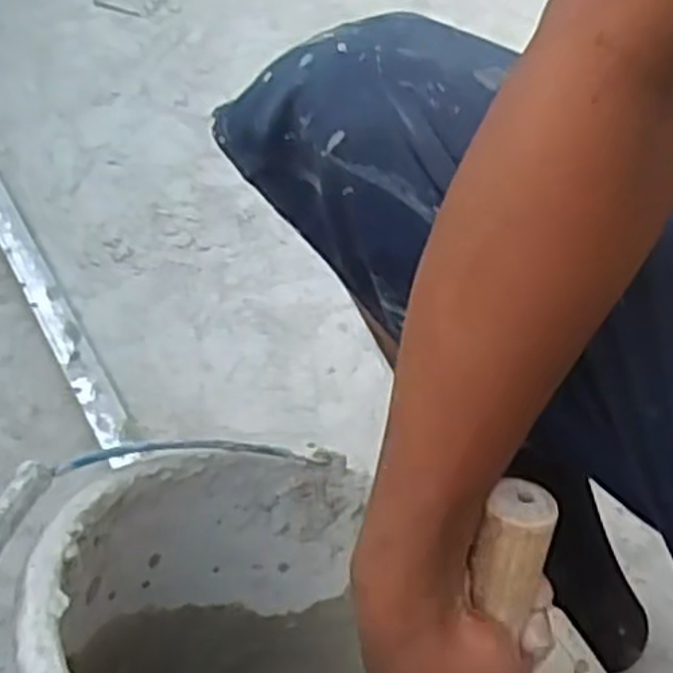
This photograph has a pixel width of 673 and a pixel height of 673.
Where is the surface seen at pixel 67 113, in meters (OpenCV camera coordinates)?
(-0.319, -0.267, 1.052)

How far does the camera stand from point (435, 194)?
1.241 feet

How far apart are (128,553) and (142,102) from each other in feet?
2.282

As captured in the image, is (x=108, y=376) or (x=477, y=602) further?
(x=108, y=376)

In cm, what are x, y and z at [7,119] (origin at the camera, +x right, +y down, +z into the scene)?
(-38.5, -25.7, 104.2)

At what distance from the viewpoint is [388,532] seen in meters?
0.345

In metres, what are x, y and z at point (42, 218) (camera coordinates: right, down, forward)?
(-0.310, -0.127, 0.947)

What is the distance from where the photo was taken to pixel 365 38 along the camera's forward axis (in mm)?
384

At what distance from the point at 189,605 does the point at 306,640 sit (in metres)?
0.081

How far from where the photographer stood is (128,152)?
3.288ft

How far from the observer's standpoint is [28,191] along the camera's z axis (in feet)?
3.184

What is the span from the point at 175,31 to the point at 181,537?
0.798 meters

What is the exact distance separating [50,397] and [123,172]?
0.289m

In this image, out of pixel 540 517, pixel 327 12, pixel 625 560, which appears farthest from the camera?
pixel 327 12

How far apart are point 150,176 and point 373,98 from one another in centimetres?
63.7

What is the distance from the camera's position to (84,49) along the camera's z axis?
112.7 cm

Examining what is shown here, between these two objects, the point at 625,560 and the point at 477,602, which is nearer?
the point at 477,602

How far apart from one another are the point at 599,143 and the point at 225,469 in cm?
32.4

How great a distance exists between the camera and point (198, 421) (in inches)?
30.97

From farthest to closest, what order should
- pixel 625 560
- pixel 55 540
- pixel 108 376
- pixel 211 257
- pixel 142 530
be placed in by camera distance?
pixel 211 257 > pixel 108 376 > pixel 625 560 > pixel 142 530 > pixel 55 540

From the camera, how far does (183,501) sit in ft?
1.683

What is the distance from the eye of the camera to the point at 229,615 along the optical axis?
1.845 ft
